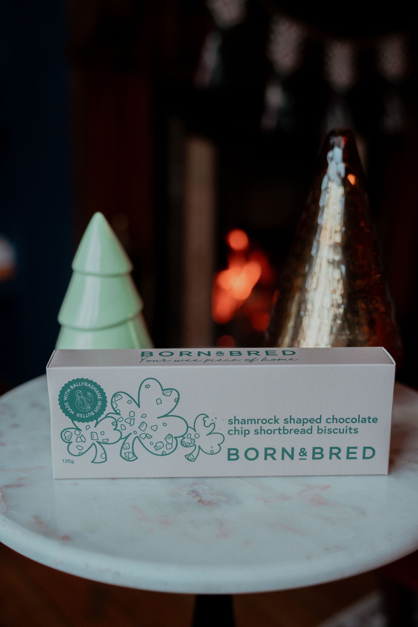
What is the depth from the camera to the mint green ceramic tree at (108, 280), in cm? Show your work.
Edges: (100, 212), (100, 349)
Physical size across the line of sight ≈ 16.0 cm
Size in the image = 349 - 212 = 137 px
Focal length ≈ 480 px
Depth = focal length × physical size / size in the image = 480 × 16.0 / 137 = 56.1 cm
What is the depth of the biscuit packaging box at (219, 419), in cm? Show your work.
Edges: (50, 413), (392, 411)
Physical size across the line of sight ≈ 31.8 cm
Size in the image = √((392 - 50)² + (413 - 411)²) = 342 px
Depth = focal length × physical size / size in the image = 480 × 31.8 / 342 = 44.6 cm
